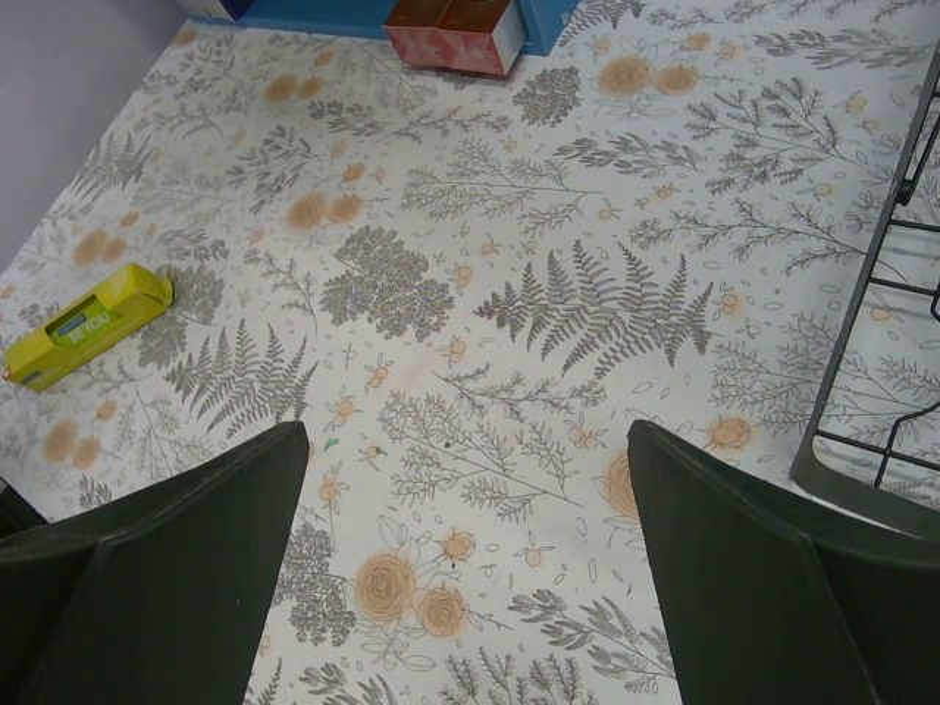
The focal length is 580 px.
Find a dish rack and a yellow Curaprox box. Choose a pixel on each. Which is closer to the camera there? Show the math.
Dish rack: pixel (859, 492), depth: about 23.7 cm
Yellow Curaprox box: pixel (132, 297), depth: about 50.4 cm
Comparison: 23.7 < 50.4
Closer: dish rack
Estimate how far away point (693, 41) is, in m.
0.435
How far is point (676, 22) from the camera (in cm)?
44.8
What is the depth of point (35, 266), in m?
0.635
